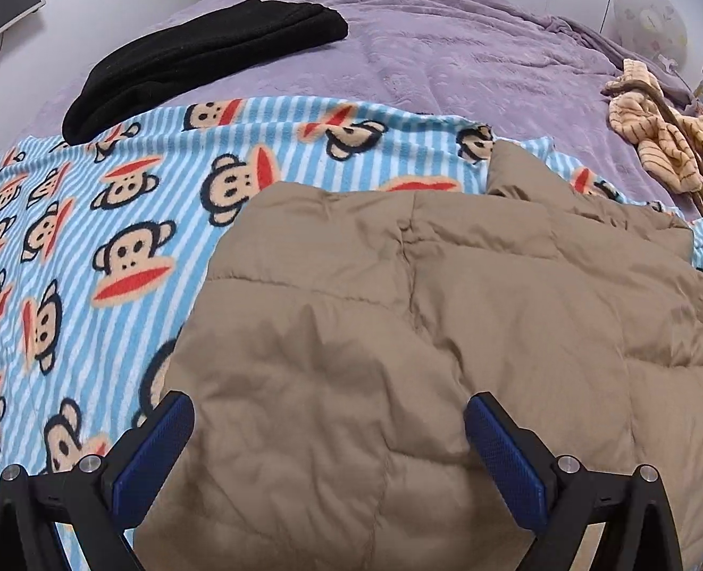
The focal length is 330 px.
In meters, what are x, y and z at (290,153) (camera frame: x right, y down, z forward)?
(-0.051, -0.115, 0.264)

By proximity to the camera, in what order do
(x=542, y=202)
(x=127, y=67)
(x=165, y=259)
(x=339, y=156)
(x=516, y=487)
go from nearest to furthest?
(x=516, y=487) → (x=542, y=202) → (x=165, y=259) → (x=339, y=156) → (x=127, y=67)

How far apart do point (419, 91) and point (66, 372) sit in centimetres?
45.0

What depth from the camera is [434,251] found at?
0.158 metres

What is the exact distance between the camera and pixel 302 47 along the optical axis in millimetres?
413

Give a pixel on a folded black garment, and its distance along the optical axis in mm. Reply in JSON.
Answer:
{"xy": [204, 58], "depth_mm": 343}

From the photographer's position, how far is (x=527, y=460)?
69mm

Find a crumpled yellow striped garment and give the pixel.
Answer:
(672, 142)

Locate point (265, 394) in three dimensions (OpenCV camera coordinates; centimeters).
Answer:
(-3.5, 4.4, 12.5)

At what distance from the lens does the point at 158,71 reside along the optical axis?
1.055 feet

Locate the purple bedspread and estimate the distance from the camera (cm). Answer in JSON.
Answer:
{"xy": [459, 52], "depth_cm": 43.2}

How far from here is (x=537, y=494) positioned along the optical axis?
0.058 m

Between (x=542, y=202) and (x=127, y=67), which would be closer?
(x=542, y=202)

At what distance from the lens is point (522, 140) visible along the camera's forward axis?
0.323 m

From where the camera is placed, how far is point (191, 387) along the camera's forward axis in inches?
4.87

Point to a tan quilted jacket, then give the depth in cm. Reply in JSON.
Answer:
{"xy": [433, 330], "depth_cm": 13.3}

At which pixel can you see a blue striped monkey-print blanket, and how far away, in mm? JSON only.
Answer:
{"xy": [59, 266], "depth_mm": 200}

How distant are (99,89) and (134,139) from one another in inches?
6.34

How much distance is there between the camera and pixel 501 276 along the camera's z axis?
14.6 centimetres

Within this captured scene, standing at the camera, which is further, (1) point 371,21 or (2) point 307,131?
(1) point 371,21

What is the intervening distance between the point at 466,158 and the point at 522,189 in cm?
9.7

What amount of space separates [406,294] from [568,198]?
0.497 feet
